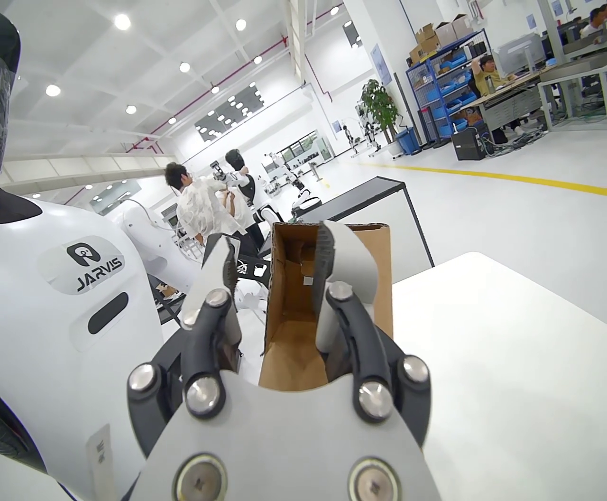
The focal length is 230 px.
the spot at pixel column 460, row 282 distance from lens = 64.9 cm
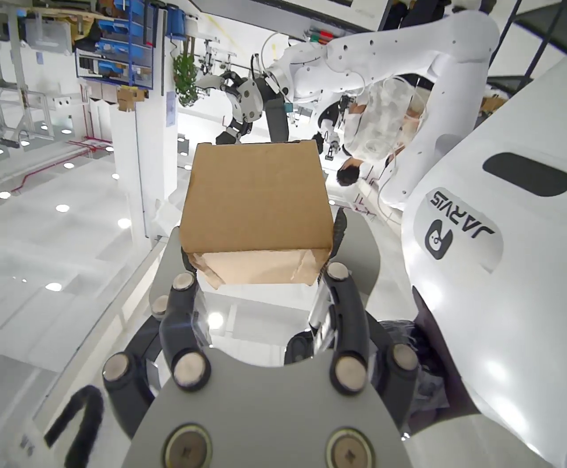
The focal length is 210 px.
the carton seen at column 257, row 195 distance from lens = 11.0 cm
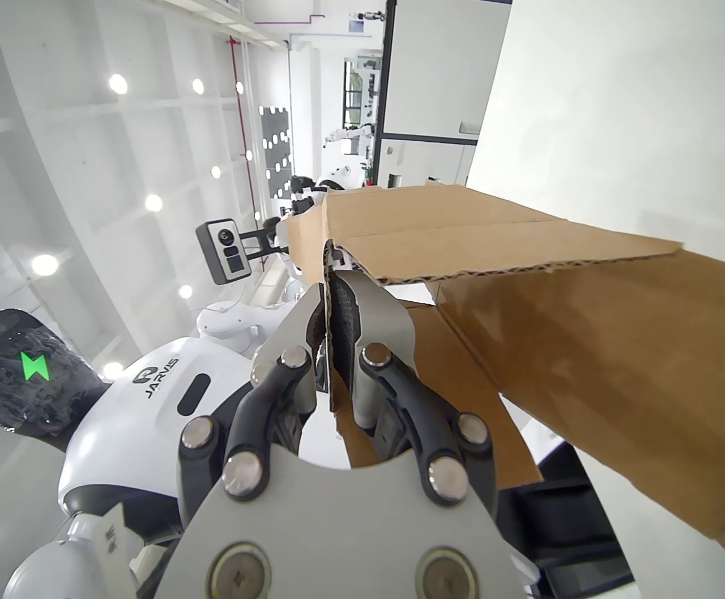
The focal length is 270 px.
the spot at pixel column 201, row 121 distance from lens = 475.0 cm
